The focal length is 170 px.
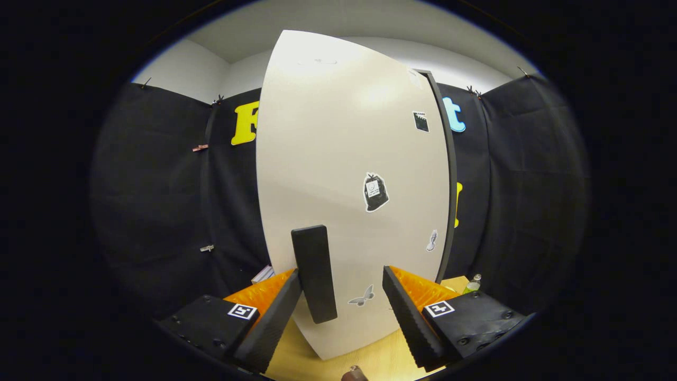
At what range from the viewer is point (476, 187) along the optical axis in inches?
31.07

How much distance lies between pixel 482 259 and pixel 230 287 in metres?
1.635

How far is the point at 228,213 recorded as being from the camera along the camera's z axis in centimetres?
81.1

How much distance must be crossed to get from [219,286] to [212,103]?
1.392 meters

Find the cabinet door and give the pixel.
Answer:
[338,159]

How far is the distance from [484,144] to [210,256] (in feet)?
5.984

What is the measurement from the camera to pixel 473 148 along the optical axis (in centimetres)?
75.9

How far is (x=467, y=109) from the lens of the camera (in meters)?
0.722

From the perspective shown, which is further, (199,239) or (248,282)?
(248,282)

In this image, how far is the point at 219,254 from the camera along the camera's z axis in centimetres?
78.9

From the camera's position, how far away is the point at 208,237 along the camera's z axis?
2.503 feet

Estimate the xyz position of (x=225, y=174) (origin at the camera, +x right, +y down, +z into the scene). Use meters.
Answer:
(-0.650, -0.144, 0.797)

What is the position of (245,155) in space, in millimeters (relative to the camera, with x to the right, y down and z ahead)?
(-513, -257, 795)

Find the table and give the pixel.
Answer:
(381,357)

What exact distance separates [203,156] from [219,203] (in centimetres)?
35.0

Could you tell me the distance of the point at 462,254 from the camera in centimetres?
84.1

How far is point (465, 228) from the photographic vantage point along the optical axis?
0.824 metres

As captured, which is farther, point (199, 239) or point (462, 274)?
point (462, 274)
